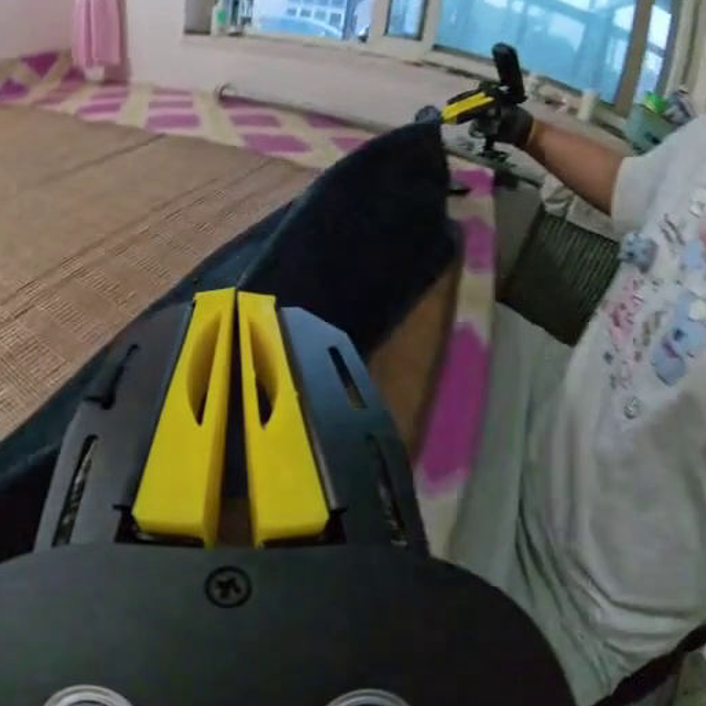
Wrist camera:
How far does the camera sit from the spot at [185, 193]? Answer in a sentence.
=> The spot at [185, 193] lies at roughly 62.5 centimetres from the camera.
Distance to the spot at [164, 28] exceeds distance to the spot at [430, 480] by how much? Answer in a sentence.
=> Along the depth axis, the spot at [164, 28] lies beyond the spot at [430, 480] by 84.4 centimetres.
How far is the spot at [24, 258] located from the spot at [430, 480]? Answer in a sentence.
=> In the real scene, the spot at [24, 258] and the spot at [430, 480] are separated by 58.8 centimetres, point to point.
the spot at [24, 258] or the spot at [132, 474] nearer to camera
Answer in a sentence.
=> Of the spot at [24, 258] and the spot at [132, 474], the lower depth value goes to the spot at [132, 474].
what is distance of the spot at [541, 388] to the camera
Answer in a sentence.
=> From the lens, the spot at [541, 388] is about 70.2 centimetres away.
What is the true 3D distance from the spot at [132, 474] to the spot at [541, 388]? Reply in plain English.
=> Straight-line distance, the spot at [132, 474] to the spot at [541, 388]: 75.1 centimetres.
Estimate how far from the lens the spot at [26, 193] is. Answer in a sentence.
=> Seen from the camera, the spot at [26, 193] lies at a depth of 51.7 centimetres.
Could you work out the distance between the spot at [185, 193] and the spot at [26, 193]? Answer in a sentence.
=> The distance of the spot at [185, 193] from the spot at [26, 193] is about 32.9 centimetres.
